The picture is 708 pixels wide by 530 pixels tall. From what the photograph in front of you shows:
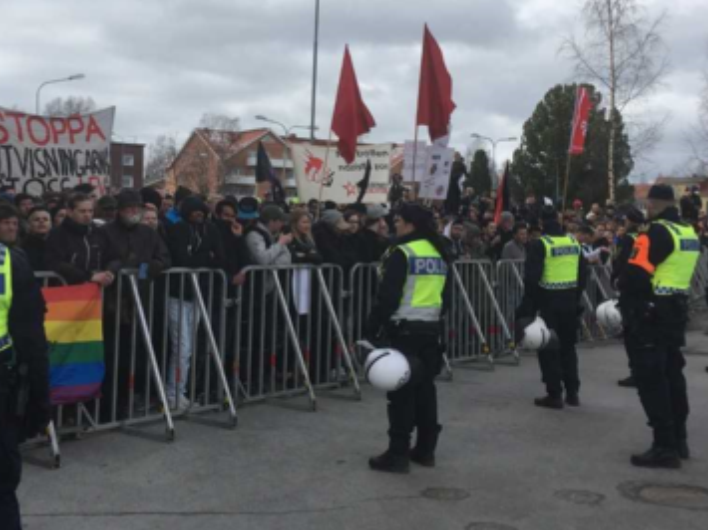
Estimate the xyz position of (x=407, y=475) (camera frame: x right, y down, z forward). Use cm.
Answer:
(36, 141, 623)

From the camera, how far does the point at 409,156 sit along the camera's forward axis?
15.6 m

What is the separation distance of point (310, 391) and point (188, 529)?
10.3 ft

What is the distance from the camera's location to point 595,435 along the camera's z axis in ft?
24.8

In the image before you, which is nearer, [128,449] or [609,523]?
[609,523]

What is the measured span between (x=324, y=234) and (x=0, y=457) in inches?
231

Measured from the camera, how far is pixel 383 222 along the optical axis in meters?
10.1

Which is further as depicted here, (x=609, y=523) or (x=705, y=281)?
(x=705, y=281)

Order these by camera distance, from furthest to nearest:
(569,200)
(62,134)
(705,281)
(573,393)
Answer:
(569,200)
(705,281)
(62,134)
(573,393)

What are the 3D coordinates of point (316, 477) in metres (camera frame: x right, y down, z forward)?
(-0.25, 1.40, 6.11)

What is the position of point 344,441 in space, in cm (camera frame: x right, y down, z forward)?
(-8, 136, 709)

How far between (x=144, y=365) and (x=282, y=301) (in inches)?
55.8

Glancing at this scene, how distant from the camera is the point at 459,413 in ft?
27.1

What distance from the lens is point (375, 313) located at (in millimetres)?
6440

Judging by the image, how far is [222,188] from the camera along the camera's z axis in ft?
246

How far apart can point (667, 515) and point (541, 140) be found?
4633 centimetres

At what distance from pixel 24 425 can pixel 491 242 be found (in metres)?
9.59

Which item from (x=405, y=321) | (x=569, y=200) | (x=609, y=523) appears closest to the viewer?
(x=609, y=523)

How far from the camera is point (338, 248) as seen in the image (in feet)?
30.9

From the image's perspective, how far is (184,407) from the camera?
767 centimetres

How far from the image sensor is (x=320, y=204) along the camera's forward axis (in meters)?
14.2

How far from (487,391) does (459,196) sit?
26.8ft

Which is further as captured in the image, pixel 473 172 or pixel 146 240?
pixel 473 172
